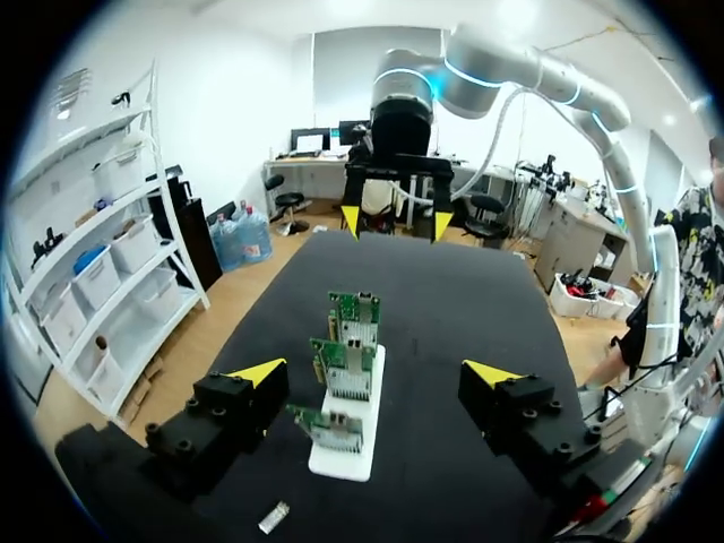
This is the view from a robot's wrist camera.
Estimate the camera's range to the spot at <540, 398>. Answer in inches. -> Approx. 2.4 in.
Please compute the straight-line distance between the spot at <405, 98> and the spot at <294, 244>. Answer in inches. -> Approx. 84.4 in.
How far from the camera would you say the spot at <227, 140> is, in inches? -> Approx. 68.8 in.
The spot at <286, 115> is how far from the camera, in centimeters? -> Approx. 248.7 cm.
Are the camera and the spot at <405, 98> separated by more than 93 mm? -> Yep.
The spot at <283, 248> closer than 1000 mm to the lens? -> Nope.
